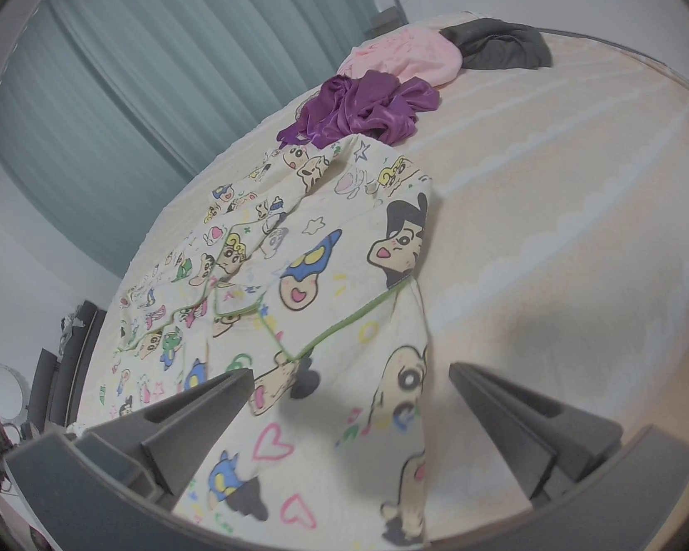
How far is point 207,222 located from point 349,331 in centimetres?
34.2

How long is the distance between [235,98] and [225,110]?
0.337 feet

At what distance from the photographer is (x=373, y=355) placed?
0.317 feet

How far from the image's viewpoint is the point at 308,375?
0.10 meters

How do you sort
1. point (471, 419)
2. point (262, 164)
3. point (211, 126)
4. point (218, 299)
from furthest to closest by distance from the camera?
point (211, 126) > point (262, 164) > point (218, 299) > point (471, 419)

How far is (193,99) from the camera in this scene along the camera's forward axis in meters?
0.93

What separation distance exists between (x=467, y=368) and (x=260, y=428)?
10.7 centimetres

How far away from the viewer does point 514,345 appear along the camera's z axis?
7.7 cm

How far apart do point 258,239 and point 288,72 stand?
147.7 centimetres

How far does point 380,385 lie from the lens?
0.290ft

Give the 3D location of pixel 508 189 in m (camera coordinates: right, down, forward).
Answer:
(0.108, -0.055, 0.114)

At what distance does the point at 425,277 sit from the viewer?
0.369ft

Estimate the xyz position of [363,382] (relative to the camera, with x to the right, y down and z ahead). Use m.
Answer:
(0.008, 0.048, 0.092)

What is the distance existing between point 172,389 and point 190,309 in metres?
0.09

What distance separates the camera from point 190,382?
0.15 meters

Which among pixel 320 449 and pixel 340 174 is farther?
pixel 340 174

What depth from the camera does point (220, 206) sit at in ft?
1.08

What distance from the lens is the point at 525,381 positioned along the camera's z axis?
0.221 ft

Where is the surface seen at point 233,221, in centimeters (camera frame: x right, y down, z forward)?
(-15.2, -7.3, 27.1)

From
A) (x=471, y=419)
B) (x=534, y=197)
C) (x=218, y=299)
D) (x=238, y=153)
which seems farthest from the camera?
(x=238, y=153)

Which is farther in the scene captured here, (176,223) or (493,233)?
(176,223)

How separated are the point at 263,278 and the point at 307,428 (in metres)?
0.12
